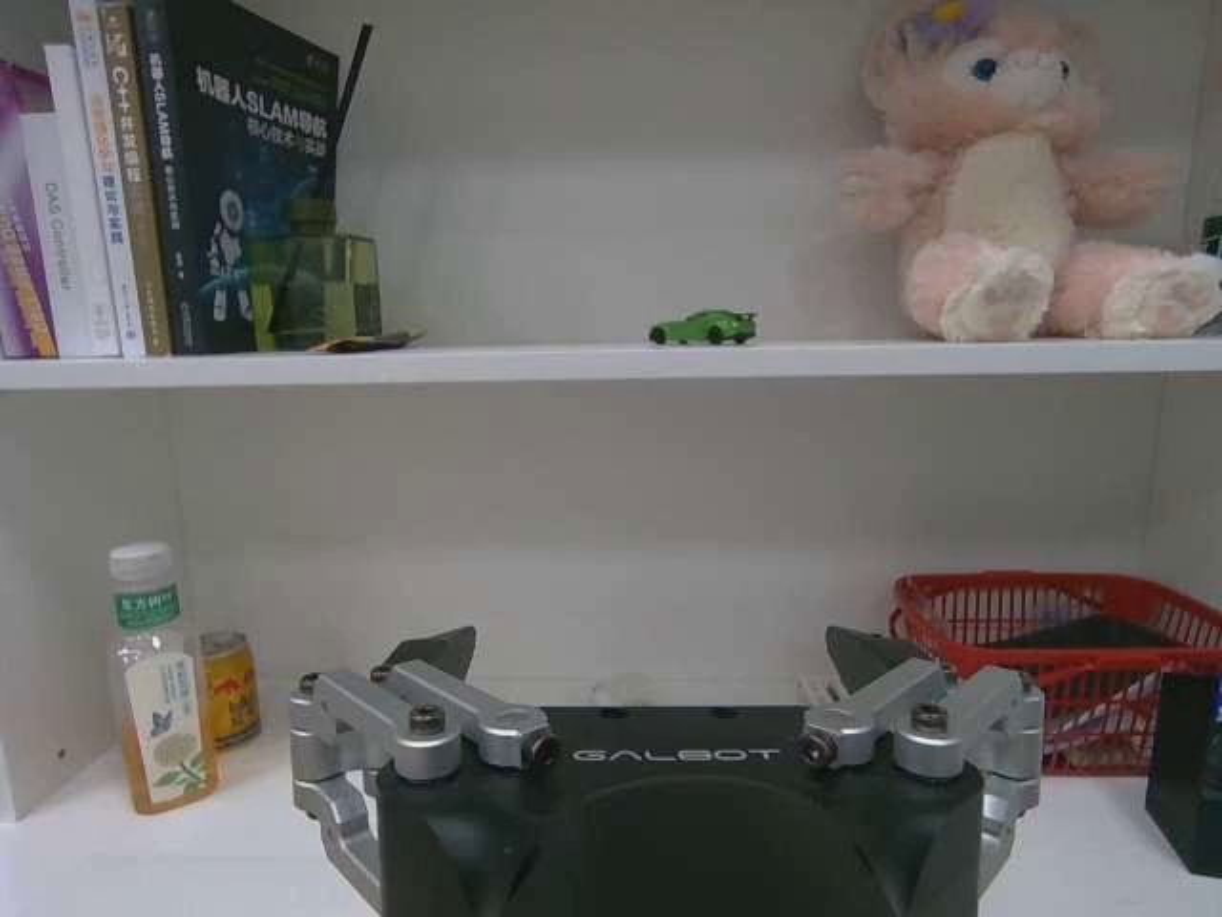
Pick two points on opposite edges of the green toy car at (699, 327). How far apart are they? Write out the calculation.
Real size ≈ 7.8 cm
Opposite edges: (652, 327), (757, 327)
Size in pixels = 757 − 652 = 105 px
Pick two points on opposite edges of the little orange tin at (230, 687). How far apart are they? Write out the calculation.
Real size ≈ 9.6 cm
Opposite edges: (225, 633), (237, 743)
Size in pixels = √((237 − 225)² + (743 − 633)²) = 111 px
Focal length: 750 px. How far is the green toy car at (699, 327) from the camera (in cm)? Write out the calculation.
Distance from the camera = focal length × real size / size in pixels = 750 × 7.8 / 105 = 55.7 cm
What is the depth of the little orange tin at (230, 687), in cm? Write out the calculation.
Distance from the camera = focal length × real size / size in pixels = 750 × 9.6 / 111 = 64.9 cm
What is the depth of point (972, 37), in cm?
56.7
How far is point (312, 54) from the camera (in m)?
0.63
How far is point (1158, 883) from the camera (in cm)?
48.3
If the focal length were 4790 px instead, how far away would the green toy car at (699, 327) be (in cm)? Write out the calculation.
Distance from the camera = focal length × real size / size in pixels = 4790 × 7.8 / 105 = 355.8 cm
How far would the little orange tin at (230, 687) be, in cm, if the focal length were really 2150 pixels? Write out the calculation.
Distance from the camera = focal length × real size / size in pixels = 2150 × 9.6 / 111 = 185.9 cm
